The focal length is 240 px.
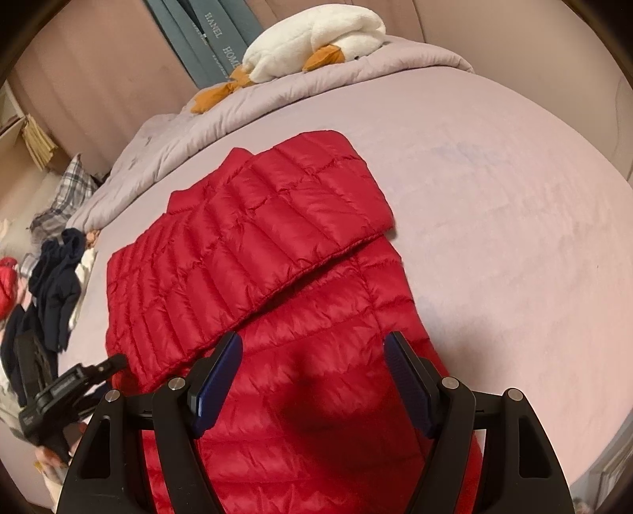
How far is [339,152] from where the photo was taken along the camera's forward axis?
22.2 cm

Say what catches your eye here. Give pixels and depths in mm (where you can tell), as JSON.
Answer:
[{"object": "jacket", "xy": [257, 245], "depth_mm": 193}, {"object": "plaid cloth", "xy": [67, 194]}, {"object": "rumpled grey duvet", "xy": [178, 131]}]

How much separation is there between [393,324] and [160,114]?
60.55 inches

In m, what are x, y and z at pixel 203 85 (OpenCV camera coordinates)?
(-0.586, -0.976, 0.892)

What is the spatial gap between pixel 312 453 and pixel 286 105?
2.274 feet

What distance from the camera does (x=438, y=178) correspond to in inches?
9.13

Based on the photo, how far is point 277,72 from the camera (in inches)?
21.82

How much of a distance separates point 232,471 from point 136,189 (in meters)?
0.811

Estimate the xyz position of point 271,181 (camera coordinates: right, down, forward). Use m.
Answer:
(-0.043, -0.088, 0.220)

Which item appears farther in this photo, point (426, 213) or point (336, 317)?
point (426, 213)

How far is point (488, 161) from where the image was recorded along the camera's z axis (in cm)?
22.1

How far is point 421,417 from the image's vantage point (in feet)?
0.215

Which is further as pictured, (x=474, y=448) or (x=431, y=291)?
(x=431, y=291)

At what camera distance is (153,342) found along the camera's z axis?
0.197 meters

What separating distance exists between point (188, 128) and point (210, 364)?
0.788 metres

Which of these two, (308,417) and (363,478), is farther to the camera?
(308,417)

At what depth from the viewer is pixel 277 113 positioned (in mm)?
519

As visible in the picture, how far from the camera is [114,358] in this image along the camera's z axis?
185 mm
